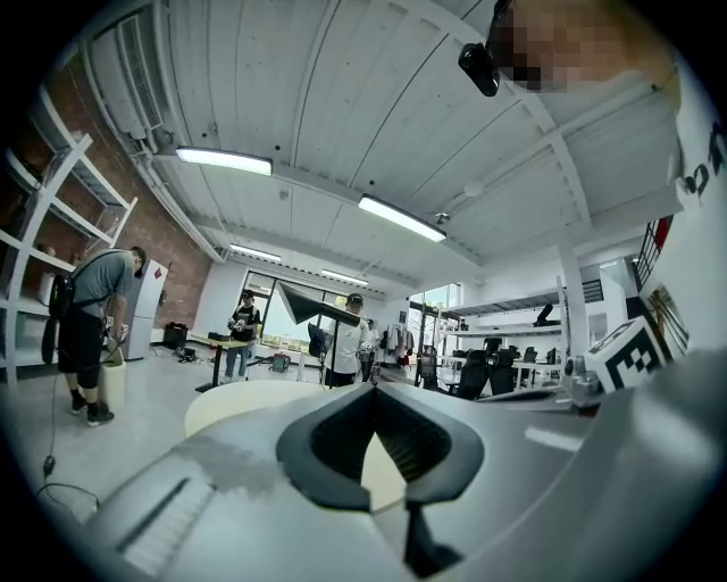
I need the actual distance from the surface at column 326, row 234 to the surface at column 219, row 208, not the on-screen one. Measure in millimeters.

1869 mm

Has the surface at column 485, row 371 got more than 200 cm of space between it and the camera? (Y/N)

N

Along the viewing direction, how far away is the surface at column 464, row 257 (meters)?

2.26 m

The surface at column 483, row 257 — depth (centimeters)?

241 cm

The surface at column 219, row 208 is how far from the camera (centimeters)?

211 cm

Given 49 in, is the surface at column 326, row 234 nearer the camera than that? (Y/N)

N

